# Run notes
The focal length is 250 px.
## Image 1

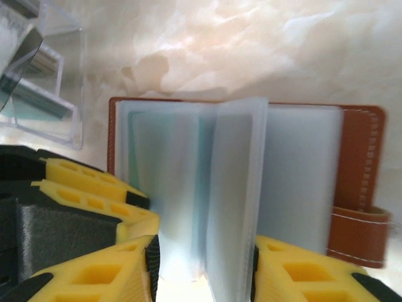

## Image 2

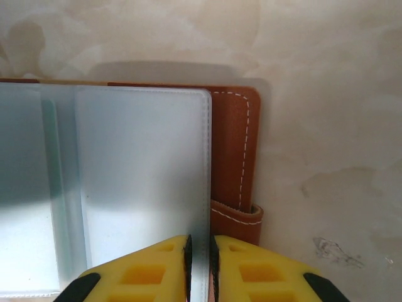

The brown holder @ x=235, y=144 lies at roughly 8.5 centimetres from the camera.
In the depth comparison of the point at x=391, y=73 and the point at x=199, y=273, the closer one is the point at x=391, y=73.
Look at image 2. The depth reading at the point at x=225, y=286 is 6.0 centimetres.
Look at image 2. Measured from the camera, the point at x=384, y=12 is 6.7 centimetres away.
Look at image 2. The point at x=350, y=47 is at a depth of 7.1 centimetres.
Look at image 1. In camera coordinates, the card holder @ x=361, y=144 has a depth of 10.8 centimetres.
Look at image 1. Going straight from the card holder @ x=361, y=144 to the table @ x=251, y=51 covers 7.1 centimetres.
